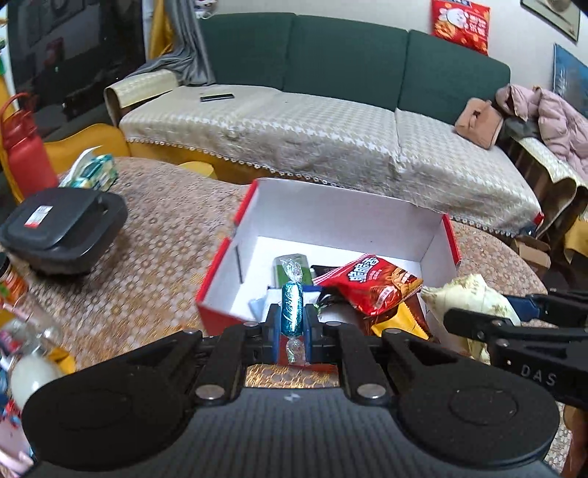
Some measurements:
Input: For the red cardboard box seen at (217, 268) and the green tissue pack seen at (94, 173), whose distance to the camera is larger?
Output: The green tissue pack.
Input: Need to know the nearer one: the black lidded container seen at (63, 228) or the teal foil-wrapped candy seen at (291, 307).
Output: The teal foil-wrapped candy.
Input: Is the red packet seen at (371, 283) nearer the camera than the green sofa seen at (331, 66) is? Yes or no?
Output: Yes.
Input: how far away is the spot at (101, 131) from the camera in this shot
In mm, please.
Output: 991mm.
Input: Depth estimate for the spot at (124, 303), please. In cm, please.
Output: 33.6cm.
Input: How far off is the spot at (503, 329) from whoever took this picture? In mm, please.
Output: 110mm.
